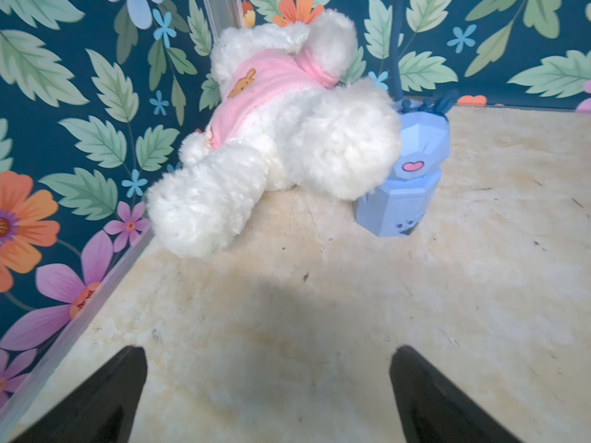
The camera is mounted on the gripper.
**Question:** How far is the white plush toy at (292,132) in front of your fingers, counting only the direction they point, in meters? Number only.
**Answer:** 0.112

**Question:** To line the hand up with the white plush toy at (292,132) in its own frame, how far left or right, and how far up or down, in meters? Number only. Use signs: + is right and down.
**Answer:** +0.013, -0.053

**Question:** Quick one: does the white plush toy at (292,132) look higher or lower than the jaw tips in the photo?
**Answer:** higher

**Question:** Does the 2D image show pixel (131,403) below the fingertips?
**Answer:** yes

